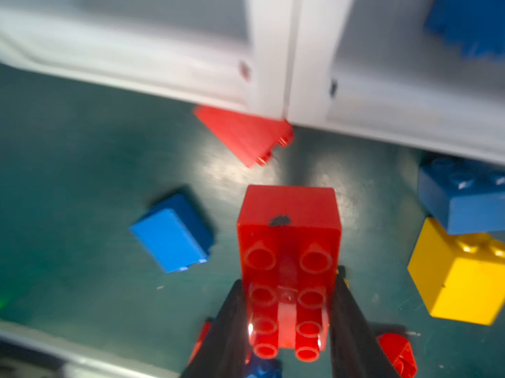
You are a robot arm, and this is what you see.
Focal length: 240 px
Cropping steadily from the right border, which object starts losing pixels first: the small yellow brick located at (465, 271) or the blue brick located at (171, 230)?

the small yellow brick

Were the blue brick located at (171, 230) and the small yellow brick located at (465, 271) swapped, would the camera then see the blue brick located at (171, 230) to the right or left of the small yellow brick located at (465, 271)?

right

